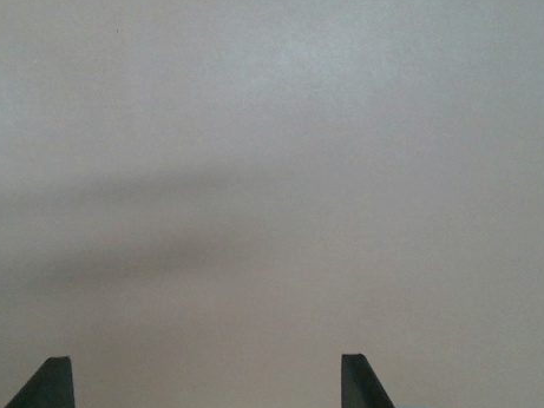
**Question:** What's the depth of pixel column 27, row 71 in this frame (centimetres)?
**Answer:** 57.2

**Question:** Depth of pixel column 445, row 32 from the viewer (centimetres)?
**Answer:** 59.1

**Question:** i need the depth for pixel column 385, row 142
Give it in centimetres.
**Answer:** 61.8

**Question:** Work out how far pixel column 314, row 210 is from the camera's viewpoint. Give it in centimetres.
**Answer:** 63.5

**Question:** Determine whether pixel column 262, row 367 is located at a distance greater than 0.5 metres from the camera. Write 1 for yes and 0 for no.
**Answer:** 1

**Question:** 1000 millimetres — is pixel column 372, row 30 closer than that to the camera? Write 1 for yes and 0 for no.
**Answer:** 1

